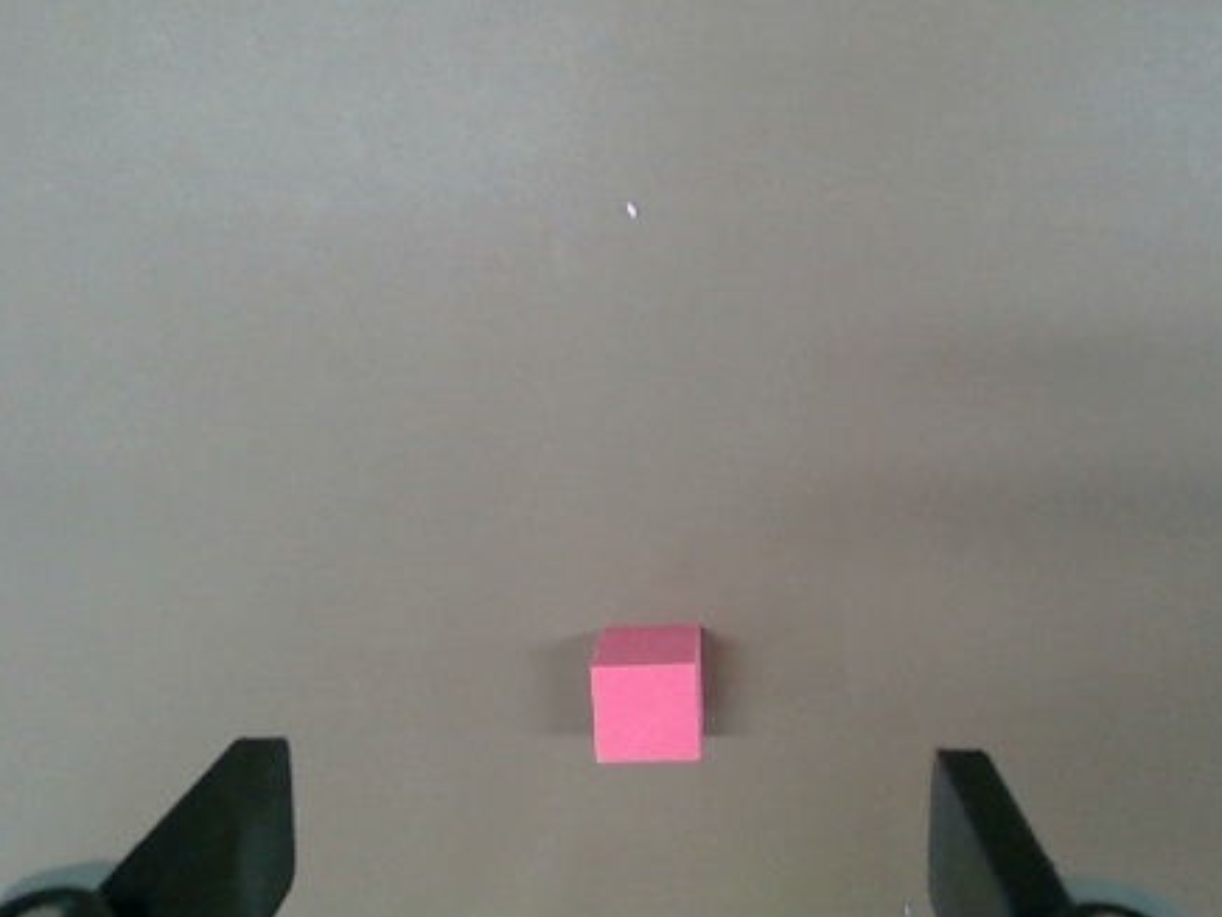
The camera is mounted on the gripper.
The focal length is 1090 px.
Do you know how wide the pink block located at [646, 663] is? Answer in a sentence.
Edge to edge, the pink block located at [646, 663] spans 2.5 inches.

